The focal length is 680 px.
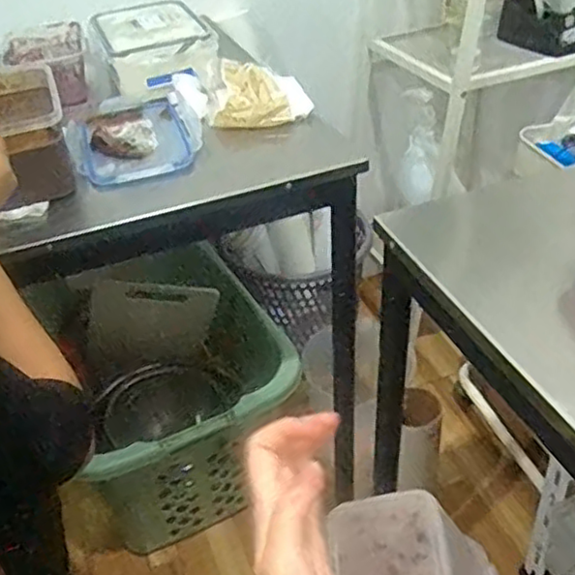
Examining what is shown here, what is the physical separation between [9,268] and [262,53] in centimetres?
86.0

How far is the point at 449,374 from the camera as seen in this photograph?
159.3cm

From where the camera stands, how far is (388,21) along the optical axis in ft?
4.87

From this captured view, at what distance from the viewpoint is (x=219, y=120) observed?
2.814 ft

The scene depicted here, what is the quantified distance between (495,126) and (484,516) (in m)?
0.84

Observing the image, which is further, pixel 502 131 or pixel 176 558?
pixel 502 131

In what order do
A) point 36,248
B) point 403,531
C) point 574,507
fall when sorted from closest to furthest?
1. point 403,531
2. point 36,248
3. point 574,507

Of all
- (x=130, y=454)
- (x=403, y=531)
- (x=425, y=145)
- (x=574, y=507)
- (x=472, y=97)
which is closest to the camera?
(x=403, y=531)

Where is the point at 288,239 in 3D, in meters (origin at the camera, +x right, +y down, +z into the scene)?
(0.002, -0.098, 1.382)

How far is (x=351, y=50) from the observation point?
1.49 metres

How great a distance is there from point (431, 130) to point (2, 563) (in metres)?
1.06

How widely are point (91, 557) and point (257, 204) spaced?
2.608 ft

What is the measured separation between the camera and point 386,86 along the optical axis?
5.064 ft

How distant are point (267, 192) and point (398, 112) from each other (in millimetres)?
905

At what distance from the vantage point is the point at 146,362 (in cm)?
138.0

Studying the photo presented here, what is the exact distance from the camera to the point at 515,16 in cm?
133.8

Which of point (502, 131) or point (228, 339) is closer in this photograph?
point (228, 339)

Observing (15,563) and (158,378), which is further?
(158,378)

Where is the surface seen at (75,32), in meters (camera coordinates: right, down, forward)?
(-0.335, -0.402, 1.046)

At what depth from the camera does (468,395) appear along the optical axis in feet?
4.55

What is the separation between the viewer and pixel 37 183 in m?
0.94

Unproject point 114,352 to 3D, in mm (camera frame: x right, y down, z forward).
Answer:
(-343, 129, 1339)

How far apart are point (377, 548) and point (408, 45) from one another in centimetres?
120.8
